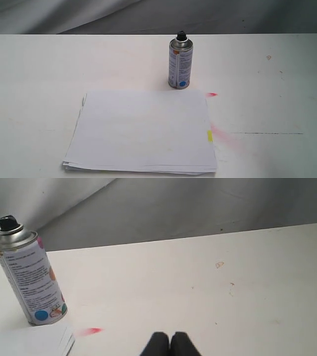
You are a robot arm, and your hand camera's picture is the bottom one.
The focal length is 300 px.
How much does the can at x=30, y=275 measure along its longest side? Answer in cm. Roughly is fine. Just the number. 17
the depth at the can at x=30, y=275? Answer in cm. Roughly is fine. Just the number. 42
